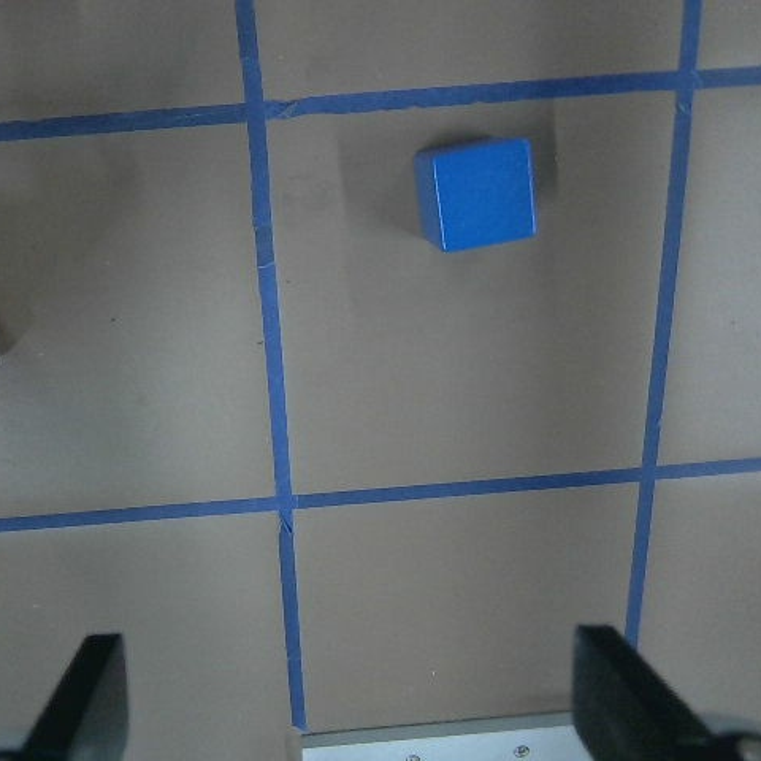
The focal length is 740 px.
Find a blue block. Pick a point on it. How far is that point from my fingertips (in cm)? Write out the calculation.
Where the fingertips would meet: pixel (345, 648), depth ~ 16.0 cm
Blue block: pixel (474, 186), depth ~ 36.7 cm
Forward = object depth - fingertip depth = 36.7 - 16.0 = 20.7 cm
Right of the fingertips ~ 8.0 cm
Down from the fingertips ~ -15.6 cm
Straight-line distance = sqrt(forward**2 + right**2 + down**2) = sqrt(20.7**2 + 8.0**2 + (-15.6)**2) = 27.1 cm
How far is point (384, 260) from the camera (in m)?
0.426
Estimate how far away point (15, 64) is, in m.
0.386
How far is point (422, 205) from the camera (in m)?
0.405
